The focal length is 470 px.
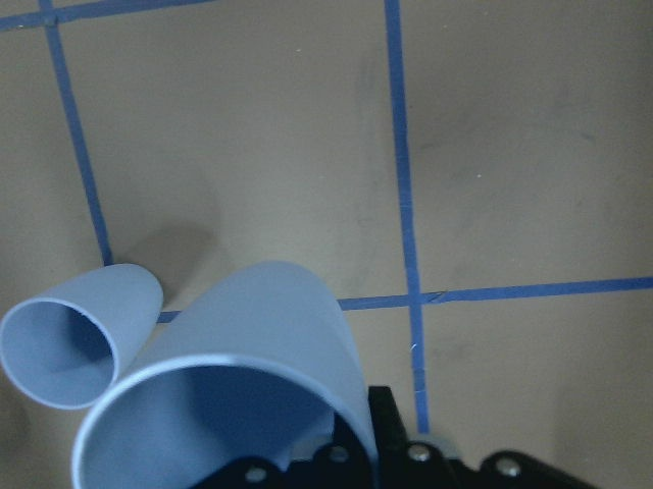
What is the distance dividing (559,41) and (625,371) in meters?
0.262

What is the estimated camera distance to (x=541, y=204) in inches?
13.71

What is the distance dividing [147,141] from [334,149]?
0.141m

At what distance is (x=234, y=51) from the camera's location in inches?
13.17

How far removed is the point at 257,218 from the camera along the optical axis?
369 mm

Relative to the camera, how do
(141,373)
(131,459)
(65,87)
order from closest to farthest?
1. (141,373)
2. (131,459)
3. (65,87)

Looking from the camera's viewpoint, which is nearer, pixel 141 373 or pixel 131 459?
pixel 141 373

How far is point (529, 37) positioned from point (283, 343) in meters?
0.289

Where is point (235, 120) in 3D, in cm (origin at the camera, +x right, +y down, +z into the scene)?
(-6.9, -9.1, 34.8)

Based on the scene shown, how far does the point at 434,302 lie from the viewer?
1.237 ft

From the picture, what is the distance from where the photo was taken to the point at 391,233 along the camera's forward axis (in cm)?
36.4

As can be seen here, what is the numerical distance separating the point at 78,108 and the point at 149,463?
0.294 metres

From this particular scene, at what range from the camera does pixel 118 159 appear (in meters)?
0.364

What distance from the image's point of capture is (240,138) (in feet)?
1.154

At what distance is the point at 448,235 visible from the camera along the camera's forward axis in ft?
1.183

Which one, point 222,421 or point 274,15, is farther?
point 274,15

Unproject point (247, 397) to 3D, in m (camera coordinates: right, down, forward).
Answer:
(-0.033, 0.063, 0.196)

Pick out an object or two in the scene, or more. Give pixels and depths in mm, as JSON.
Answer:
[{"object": "standing cup", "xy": [77, 336], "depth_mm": 354}, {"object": "held cup", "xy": [235, 386], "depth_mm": 196}]
